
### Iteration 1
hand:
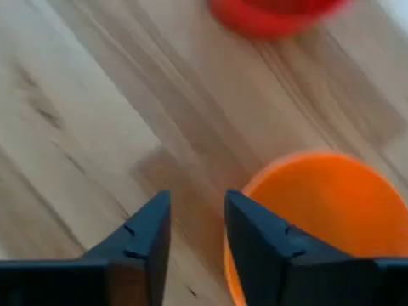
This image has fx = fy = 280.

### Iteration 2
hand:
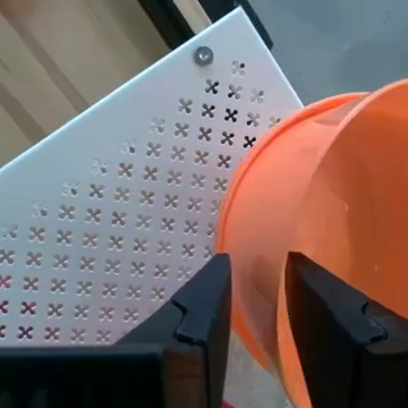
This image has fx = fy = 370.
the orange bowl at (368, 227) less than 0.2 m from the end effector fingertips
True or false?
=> true
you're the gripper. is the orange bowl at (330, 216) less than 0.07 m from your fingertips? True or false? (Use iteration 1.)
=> false
